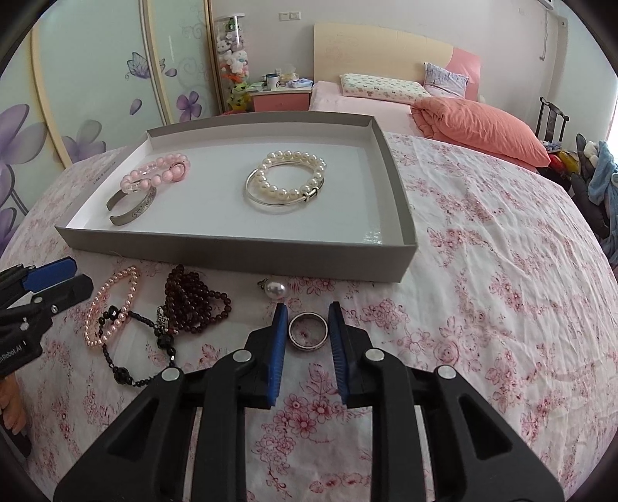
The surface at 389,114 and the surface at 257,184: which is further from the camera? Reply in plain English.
Farther: the surface at 389,114
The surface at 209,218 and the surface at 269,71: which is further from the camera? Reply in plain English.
Farther: the surface at 269,71
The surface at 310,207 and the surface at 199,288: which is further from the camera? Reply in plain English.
Farther: the surface at 310,207
